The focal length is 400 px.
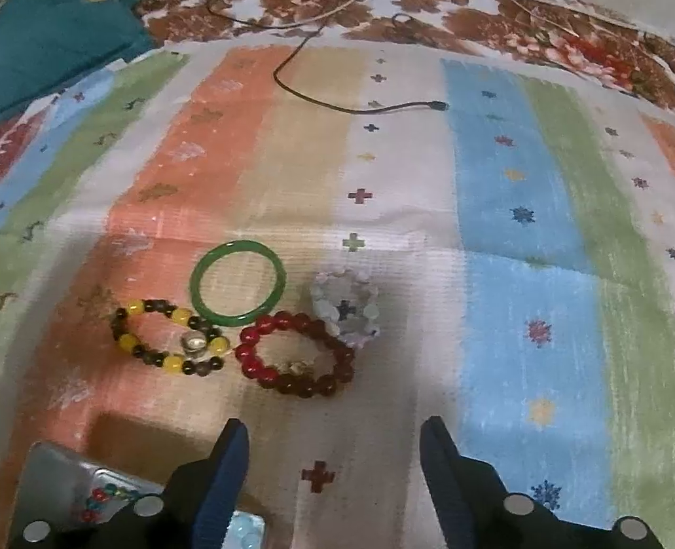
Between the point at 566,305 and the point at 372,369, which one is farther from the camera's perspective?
the point at 566,305

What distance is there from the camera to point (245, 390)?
242 mm

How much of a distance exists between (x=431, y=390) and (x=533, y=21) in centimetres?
75.4

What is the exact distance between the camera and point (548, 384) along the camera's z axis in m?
0.235

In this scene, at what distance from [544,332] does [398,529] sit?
0.168 meters

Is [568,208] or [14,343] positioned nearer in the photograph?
[14,343]

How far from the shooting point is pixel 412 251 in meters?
0.299

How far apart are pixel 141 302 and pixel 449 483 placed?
26.5 centimetres

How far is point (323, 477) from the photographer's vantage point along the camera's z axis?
0.208 meters

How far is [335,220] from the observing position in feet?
1.062

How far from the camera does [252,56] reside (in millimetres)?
528

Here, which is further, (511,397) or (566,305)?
(566,305)

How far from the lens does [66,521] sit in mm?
168

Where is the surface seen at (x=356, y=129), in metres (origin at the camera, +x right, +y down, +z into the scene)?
(0.019, -0.152, 0.403)

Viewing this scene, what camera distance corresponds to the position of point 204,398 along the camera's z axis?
0.238m

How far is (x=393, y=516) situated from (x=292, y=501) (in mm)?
58

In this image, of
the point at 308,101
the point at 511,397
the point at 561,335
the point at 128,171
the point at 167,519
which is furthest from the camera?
the point at 308,101

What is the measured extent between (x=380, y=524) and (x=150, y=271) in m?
0.249

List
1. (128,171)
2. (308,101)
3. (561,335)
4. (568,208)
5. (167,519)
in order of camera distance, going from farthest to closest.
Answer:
(308,101), (128,171), (568,208), (561,335), (167,519)

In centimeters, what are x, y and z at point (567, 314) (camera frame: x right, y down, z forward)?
(17.1, 2.5, 26.5)

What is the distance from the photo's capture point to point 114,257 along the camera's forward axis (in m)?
0.308

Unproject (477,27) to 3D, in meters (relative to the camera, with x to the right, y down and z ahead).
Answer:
(0.246, -0.457, 0.599)

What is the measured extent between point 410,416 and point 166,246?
0.233 metres
